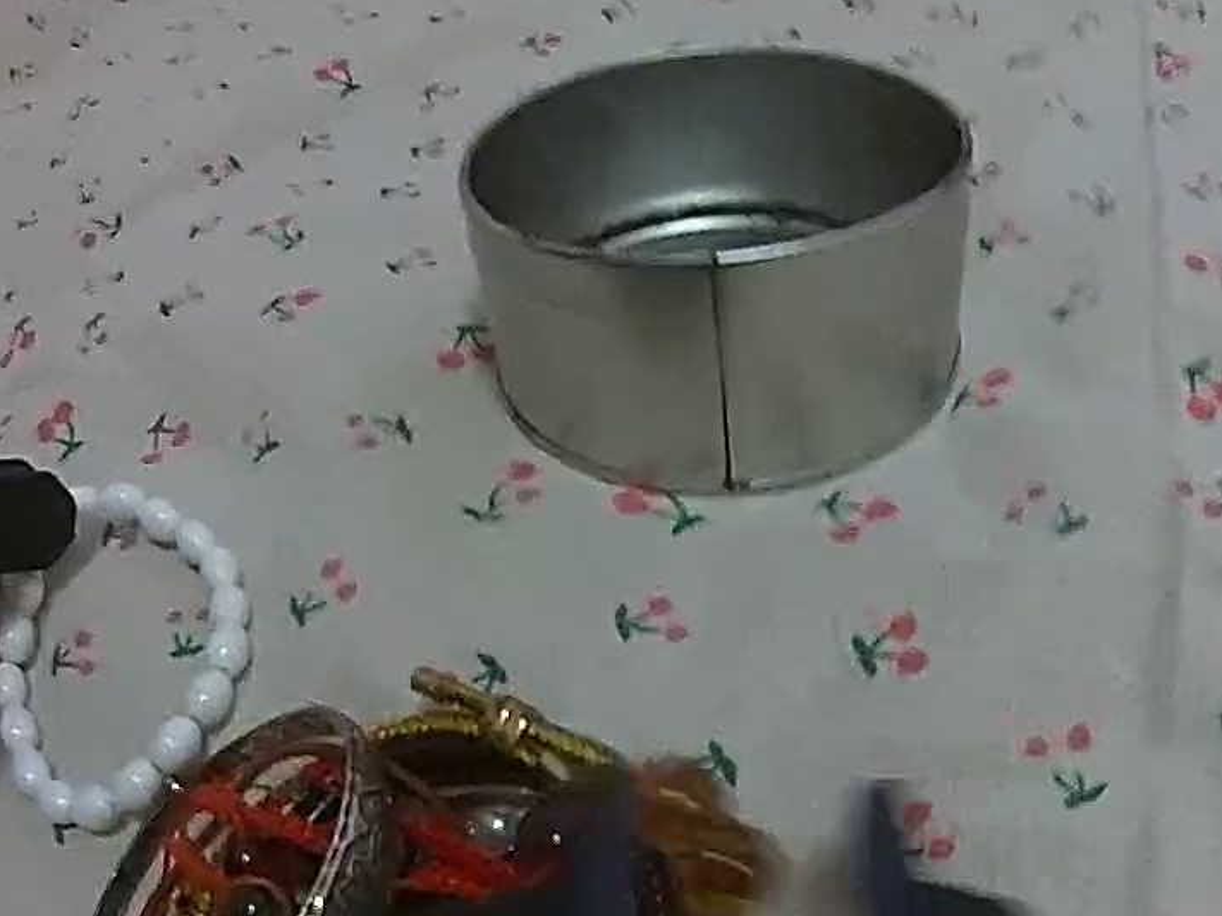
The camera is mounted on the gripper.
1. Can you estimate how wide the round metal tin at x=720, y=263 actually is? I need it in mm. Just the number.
87
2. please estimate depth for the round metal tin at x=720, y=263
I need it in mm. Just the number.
159
